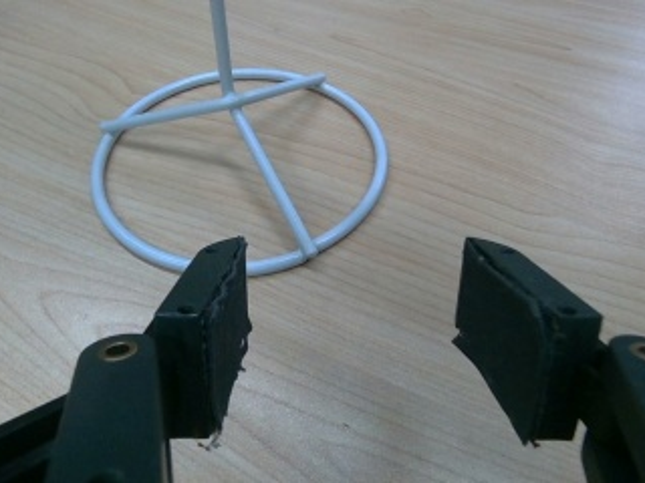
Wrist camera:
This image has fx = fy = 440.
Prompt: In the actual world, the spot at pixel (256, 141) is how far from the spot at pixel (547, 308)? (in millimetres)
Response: 139 mm

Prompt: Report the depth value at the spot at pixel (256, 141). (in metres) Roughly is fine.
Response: 0.18 m

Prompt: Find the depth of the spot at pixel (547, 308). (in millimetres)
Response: 72 mm

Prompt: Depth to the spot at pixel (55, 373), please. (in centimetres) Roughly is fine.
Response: 14 cm

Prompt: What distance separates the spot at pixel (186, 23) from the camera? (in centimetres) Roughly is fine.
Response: 29 cm

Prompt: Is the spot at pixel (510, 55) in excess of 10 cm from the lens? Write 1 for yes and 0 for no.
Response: 1

